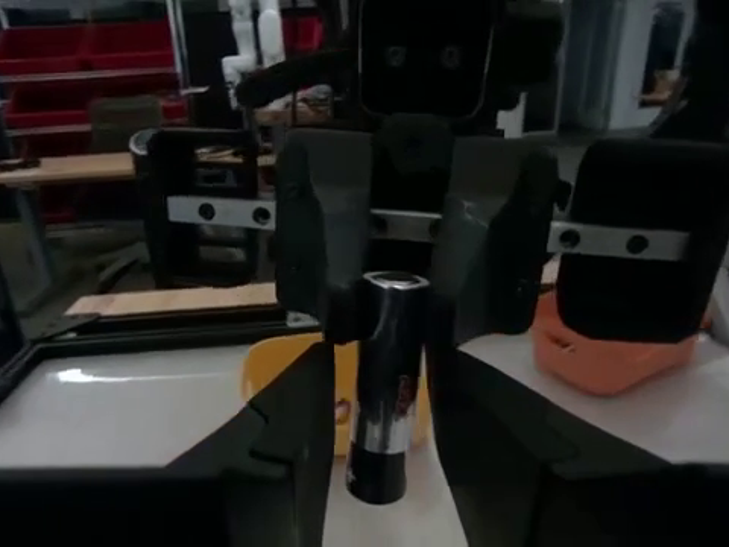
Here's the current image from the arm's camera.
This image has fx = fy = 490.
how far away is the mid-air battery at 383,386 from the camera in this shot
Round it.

Approximately 0.10 meters

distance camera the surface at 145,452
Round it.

Approximately 0.39 meters

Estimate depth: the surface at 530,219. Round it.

Approximately 0.14 meters

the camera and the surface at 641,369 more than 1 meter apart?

No

